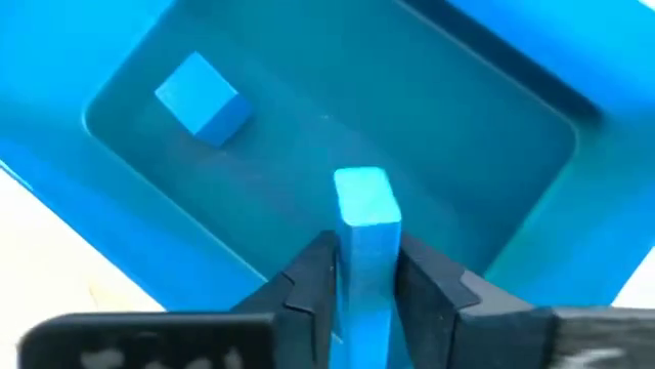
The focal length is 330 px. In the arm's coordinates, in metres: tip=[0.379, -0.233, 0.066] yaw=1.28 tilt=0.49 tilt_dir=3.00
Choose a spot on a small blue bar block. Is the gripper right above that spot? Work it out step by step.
Small blue bar block: at (365, 220)
Going straight down, the gripper lands at: (364, 242)
Error right in the image: about 0.000 m
Error up in the image: about 0.006 m
Image right, in the arm's axes = (cos(yaw), sin(yaw)) = (cos(1.28), sin(1.28)) = (0.287, 0.958)
Image up, in the arm's axes = (-sin(yaw), cos(yaw)) = (-0.958, 0.287)
Move = error right * image right + error up * image up = 0.000 * (0.287, 0.958) + 0.006 * (-0.958, 0.287) = (-0.006, 0.002) m
Target = tip + move = (0.379, -0.233) + (-0.006, 0.002) = (0.373, -0.231) m
Distance to move = sqrt((-0.006)^2 + 0.002^2) = 0.006 m
Lined up (within 0.02 m)? 0.006 < 0.02, so yes
